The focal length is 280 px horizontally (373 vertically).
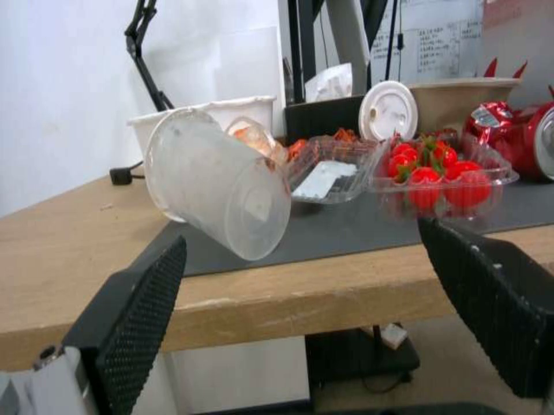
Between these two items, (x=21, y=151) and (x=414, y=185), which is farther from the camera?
(x=21, y=151)

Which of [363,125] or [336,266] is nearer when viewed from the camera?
[336,266]

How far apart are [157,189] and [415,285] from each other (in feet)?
0.716

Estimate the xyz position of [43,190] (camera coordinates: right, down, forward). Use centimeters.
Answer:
(-68.1, -5.1, 80.8)

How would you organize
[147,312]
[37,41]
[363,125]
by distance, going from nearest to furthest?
[147,312] < [363,125] < [37,41]

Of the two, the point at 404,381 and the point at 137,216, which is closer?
the point at 137,216

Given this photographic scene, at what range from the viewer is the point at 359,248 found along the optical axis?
198 millimetres

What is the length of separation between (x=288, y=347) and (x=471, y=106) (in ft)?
2.464

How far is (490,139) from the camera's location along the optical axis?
0.313 metres

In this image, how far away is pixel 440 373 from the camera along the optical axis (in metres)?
1.071

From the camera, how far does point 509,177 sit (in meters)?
0.184

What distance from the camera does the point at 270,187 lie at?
7.80 inches

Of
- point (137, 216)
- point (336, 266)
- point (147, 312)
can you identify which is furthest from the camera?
point (137, 216)

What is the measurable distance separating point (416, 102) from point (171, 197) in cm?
37.7

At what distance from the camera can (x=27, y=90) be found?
0.747 m

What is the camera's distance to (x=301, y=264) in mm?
194

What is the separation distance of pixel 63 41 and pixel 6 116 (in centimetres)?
23.0

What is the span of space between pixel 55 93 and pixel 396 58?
245.1cm

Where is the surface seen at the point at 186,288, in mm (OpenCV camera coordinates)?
(-60, 37, 185)

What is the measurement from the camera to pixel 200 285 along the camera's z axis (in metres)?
0.187

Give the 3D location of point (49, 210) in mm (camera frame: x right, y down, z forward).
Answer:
(-379, -4, 463)

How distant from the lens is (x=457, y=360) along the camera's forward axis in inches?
43.83

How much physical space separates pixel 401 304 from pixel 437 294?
0.79 inches
